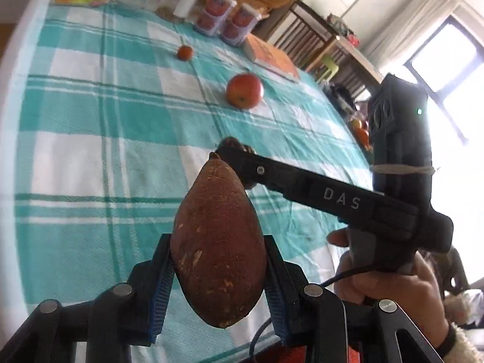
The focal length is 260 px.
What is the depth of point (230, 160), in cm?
18.2
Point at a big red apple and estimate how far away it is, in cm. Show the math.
Position in the image: (245, 90)
Opposite edges: (244, 73), (244, 109)
Apparent size = 109 - 73 = 36 px
Actual size ~ 6.5 cm
Depth = focal length * actual size / apparent size = 260 * 6.5 / 36 = 46.9 cm
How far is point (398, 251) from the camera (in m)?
0.124
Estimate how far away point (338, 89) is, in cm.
106.7
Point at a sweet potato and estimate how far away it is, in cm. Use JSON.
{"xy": [217, 244], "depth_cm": 9.7}
